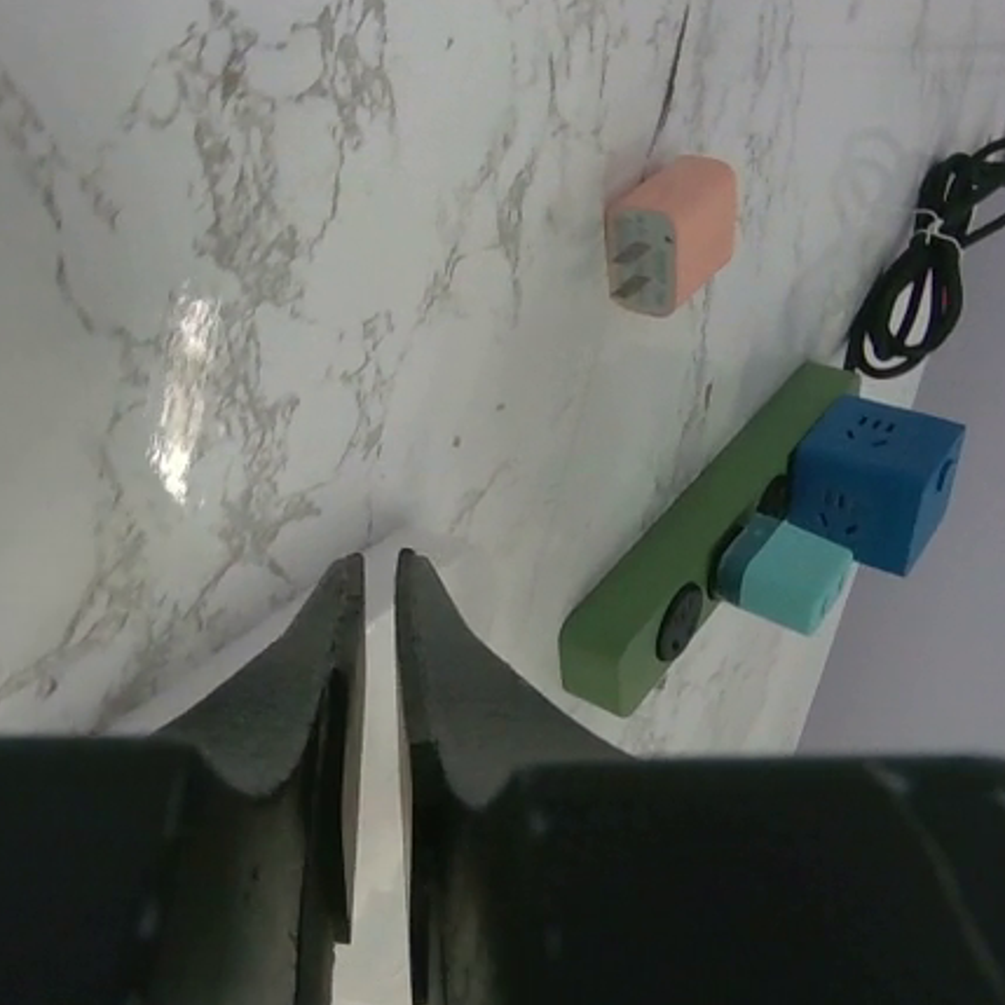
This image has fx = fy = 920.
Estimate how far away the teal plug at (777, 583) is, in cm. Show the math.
True size ≈ 4.3 cm
Edge pixels: (763, 618), (801, 529)
Size in the image = √((801 − 763)² + (618 − 529)²) = 97 px
Depth = focal length × true size / size in the image = 920 × 4.3 / 97 = 40.8 cm
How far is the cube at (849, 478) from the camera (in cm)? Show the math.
True size ≈ 7.4 cm
Edge pixels: (793, 464), (947, 503)
Size in the image = √((947 − 793)² + (503 − 464)²) = 159 px
Depth = focal length × true size / size in the image = 920 × 7.4 / 159 = 42.8 cm
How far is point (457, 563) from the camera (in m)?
0.314
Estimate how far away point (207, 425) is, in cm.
21.8
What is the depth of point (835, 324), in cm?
53.1
